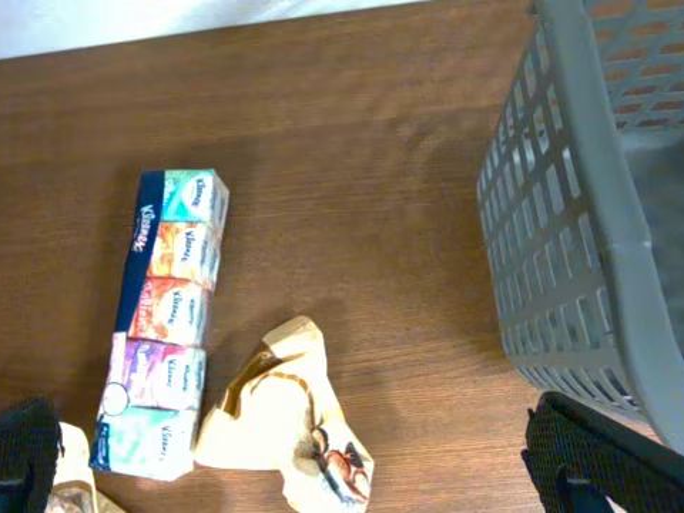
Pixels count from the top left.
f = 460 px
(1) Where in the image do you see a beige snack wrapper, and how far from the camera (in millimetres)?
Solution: 282,419, 386 mm
